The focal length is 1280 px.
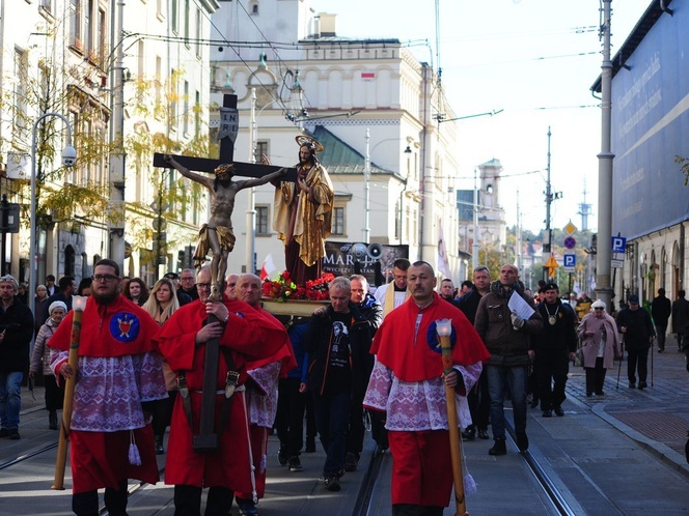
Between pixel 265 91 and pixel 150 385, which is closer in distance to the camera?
pixel 150 385

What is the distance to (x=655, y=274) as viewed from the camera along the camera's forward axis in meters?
49.8

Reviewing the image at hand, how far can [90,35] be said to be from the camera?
37111 mm

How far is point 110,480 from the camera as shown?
8.13 meters

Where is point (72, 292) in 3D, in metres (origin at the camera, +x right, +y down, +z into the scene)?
(-4.12, 0.53, 19.42)

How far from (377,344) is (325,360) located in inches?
111

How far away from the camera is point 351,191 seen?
79.6 meters

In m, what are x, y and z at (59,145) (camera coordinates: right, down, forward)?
(-7.04, -2.78, 31.75)

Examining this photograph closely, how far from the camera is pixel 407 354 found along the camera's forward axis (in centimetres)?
842

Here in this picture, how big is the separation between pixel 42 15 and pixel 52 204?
7.34 m

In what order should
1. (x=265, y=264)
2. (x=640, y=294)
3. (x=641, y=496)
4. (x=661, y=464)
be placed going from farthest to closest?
1. (x=640, y=294)
2. (x=265, y=264)
3. (x=661, y=464)
4. (x=641, y=496)

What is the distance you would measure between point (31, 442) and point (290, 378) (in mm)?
3215

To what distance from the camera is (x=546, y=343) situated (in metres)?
18.3

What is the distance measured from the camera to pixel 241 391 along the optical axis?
824 cm

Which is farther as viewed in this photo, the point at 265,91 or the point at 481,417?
the point at 265,91

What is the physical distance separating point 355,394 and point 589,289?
220ft

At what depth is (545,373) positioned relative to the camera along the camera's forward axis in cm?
1809

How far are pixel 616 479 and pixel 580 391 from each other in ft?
36.1

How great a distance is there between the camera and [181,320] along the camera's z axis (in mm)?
8179

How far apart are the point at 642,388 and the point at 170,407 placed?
1511 centimetres

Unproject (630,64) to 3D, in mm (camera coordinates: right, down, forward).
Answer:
(12299, -8326, 55109)

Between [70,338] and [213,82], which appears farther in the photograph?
[213,82]

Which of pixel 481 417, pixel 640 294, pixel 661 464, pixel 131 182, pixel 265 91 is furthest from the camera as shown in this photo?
pixel 265 91
